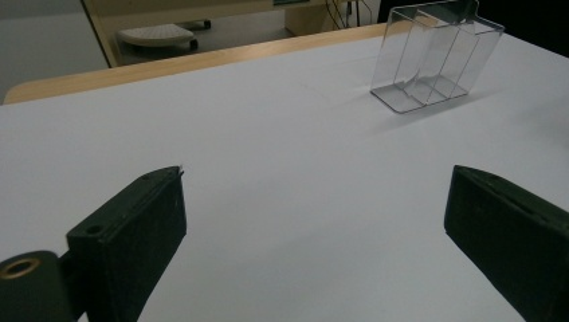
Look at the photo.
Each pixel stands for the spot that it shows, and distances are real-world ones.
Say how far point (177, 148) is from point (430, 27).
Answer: 27.1 centimeters
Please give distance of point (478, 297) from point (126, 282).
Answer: 21.9 centimeters
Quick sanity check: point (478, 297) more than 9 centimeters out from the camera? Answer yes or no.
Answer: Yes
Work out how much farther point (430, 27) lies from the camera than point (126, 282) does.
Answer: 20.9 centimeters
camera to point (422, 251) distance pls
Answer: 21.7 centimeters
